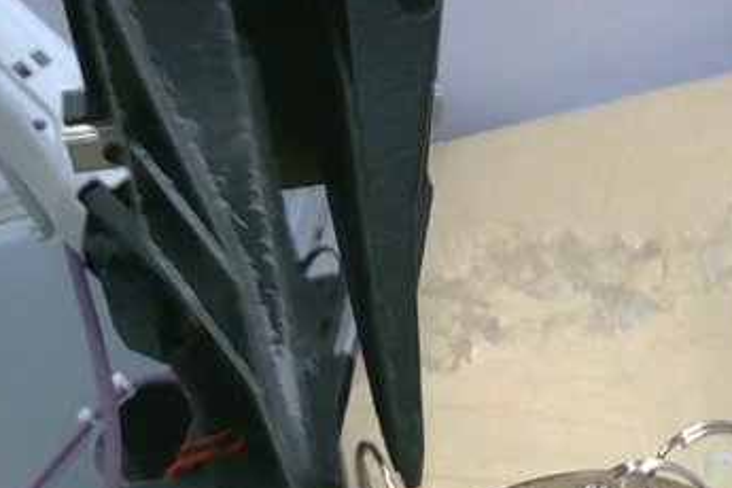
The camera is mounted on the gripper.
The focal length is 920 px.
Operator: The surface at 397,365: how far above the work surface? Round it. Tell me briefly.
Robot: It's 22 centimetres up.
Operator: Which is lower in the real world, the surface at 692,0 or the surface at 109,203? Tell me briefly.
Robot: It's the surface at 692,0.
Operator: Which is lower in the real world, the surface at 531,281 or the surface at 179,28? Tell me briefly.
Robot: The surface at 531,281 is lower.
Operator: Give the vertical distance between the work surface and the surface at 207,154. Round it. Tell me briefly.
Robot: Its height is 26 centimetres.
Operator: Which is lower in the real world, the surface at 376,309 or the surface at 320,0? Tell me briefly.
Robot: It's the surface at 376,309.
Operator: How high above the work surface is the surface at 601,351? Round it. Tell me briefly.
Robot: Its height is 0 centimetres.
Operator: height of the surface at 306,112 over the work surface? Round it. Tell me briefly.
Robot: Its height is 25 centimetres.
